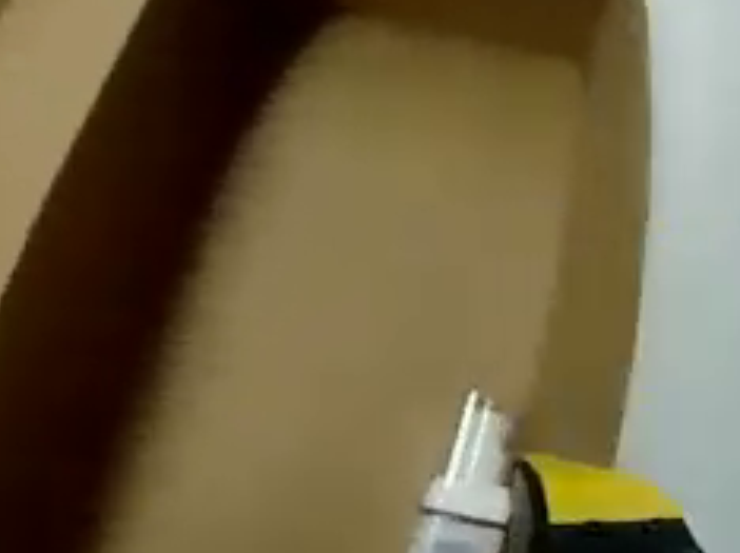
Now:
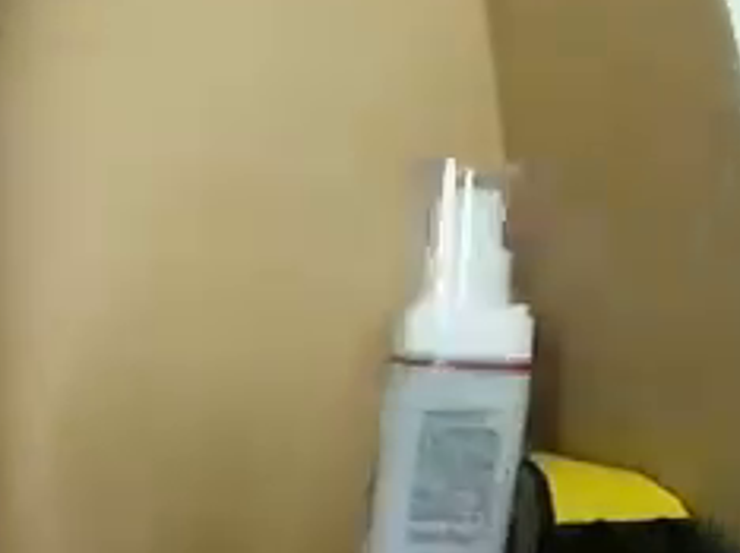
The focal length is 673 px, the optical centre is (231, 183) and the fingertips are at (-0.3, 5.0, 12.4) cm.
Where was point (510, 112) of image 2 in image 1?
[543, 367]
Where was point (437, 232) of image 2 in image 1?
[458, 434]
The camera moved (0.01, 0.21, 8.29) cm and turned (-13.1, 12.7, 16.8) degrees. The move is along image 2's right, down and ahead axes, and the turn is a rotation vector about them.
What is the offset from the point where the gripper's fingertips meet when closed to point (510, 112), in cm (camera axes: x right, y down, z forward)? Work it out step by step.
Same point in image 1: (543, 367)
Lens distortion: too large to triangulate
Estimated depth ≈ 14.9 cm
Right of the camera ≈ 6.6 cm
Down from the camera ≈ -1.7 cm
From the fingertips = (right, down, depth) - fingertips = (6.6, -1.7, 14.9) - (-0.3, 5.0, 12.4) = (6.9, -6.7, 2.5) cm
Would closing now pinch that exact spot? no
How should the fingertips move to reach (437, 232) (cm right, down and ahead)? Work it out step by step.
Same point in image 1: (458, 434)
Lens distortion: too large to triangulate
Estimated depth ≈ 12.9 cm
Right of the camera ≈ 4.1 cm
Down from the camera ≈ 1.0 cm
From the fingertips = (right, down, depth) - fingertips = (4.1, 1.0, 12.9) - (-0.3, 5.0, 12.4) = (4.4, -4.0, 0.5) cm
Would closing now pinch that exact spot? no
